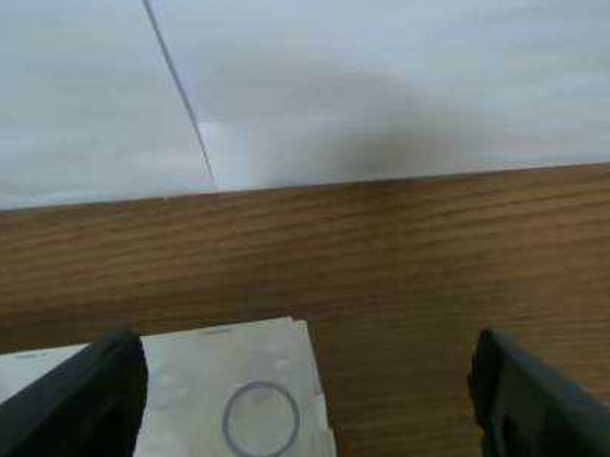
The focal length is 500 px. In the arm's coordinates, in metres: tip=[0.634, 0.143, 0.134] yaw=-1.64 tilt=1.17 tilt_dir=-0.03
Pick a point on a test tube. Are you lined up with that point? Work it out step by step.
Test tube: at (261, 418)
Where the gripper would land if lowered straight down: (325, 434)
Offset right in the image ≈ -0.019 m
Offset up in the image ≈ 0.004 m
Image right, in the arm's axes = (cos(yaw), sin(yaw)) = (cos(-1.64), sin(-1.64)) = (-0.069, -0.998)
Image up, in the arm's axes = (-sin(yaw), cos(yaw)) = (0.998, -0.069)
Move = offset right × image right + offset up × image up = -0.019 × (-0.069, -0.998) + 0.004 × (0.998, -0.069) = (0.005, 0.019) m
Target = tip + move = (0.634, 0.143) + (0.005, 0.019) = (0.639, 0.162) m
Distance to move = √(0.005² + 0.019²) = 0.01965 m
Lined up (within 0.02 m)? 0.01965 < 0.02, so yes
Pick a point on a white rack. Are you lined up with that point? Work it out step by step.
White rack: at (196, 374)
Where the gripper would land if lowered straight down: (325, 434)
Offset right in the image ≈ -0.040 m
Offset up in the image ≈ 0.016 m
Image right, in the arm's axes = (cos(yaw), sin(yaw)) = (cos(-1.64), sin(-1.64)) = (-0.069, -0.998)
Image up, in the arm's axes = (-sin(yaw), cos(yaw)) = (0.998, -0.069)
Move = offset right × image right + offset up × image up = -0.040 × (-0.069, -0.998) + 0.016 × (0.998, -0.069) = (0.019, 0.039) m
Target = tip + move = (0.634, 0.143) + (0.019, 0.039) = (0.653, 0.182) m
Distance to move = √(0.019² + 0.039²) = 0.043 m
Lined up (within 0.02 m)? 0.043 ≥ 0.02, so no
